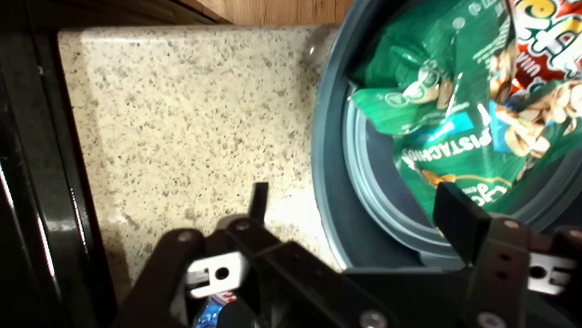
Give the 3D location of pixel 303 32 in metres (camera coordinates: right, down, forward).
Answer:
(0.009, -0.109, 0.275)

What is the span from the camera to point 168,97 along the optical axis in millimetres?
285

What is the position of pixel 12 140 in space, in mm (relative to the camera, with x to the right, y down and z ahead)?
(-196, -17, 233)

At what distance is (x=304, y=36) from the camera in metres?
0.275

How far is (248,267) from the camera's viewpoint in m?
0.102

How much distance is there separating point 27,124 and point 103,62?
7.3 cm

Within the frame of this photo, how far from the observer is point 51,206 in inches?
10.32

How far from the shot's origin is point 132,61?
0.902 feet

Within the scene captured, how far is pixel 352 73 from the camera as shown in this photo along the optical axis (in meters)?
0.198

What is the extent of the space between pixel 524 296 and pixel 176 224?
300 mm

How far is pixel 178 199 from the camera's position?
1.035 feet

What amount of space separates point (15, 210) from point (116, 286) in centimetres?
13.3

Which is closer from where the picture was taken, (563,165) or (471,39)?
(471,39)

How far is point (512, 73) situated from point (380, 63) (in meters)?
0.068

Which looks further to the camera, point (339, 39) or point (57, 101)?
point (57, 101)

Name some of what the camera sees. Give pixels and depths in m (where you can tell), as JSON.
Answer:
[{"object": "green pistachio packet", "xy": [454, 145], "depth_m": 0.183}, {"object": "red packet", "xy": [534, 59]}]

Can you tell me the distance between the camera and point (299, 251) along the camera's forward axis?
96mm

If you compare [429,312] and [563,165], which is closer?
[429,312]
